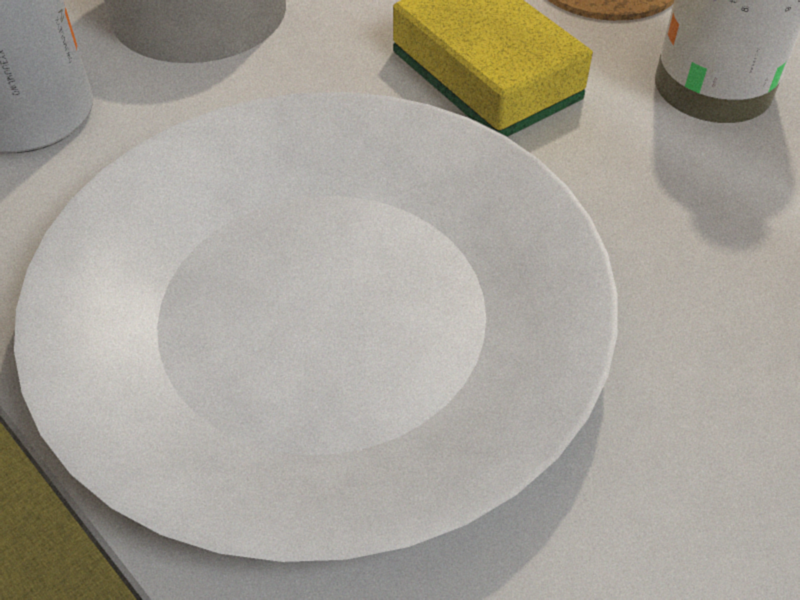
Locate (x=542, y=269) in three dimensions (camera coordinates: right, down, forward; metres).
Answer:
(0.060, -0.013, 0.395)

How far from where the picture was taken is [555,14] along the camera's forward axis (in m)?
0.533

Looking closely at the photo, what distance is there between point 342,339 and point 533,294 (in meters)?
0.081

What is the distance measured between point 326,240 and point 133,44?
0.587 ft

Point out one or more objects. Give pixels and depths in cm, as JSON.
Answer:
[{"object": "sponge", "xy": [493, 58], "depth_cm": 45.7}]

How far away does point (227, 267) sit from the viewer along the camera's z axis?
1.337 ft

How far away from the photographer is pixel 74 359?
0.362 m

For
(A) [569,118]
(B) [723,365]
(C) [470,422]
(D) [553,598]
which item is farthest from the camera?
(A) [569,118]

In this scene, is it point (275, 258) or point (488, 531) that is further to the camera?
point (275, 258)

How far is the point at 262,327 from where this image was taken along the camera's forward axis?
1.270 ft

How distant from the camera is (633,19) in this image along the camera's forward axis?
0.530 m

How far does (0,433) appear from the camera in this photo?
1432mm

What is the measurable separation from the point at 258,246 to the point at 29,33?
0.449 feet

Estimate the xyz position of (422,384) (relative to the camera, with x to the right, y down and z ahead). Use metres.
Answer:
(0.009, 0.033, 0.370)

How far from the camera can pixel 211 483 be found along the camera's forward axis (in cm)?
33.3

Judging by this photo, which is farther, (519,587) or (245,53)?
(245,53)

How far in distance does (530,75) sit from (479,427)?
18.6 centimetres

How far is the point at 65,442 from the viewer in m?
0.331
